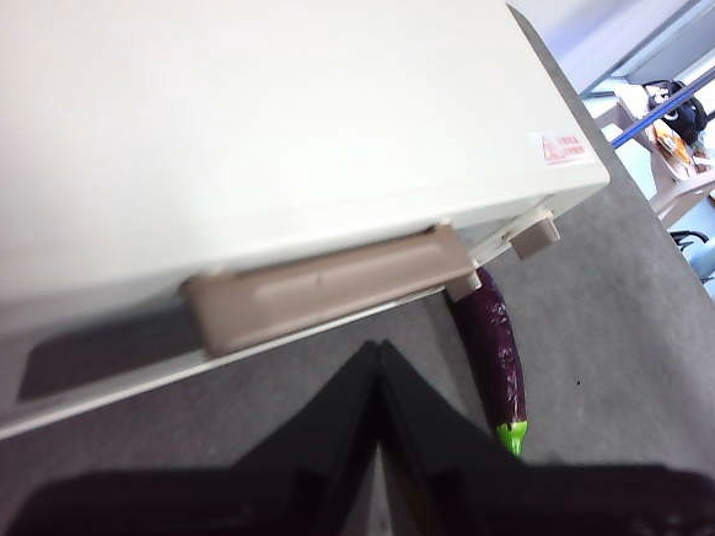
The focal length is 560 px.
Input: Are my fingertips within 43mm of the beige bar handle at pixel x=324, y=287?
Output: Nope
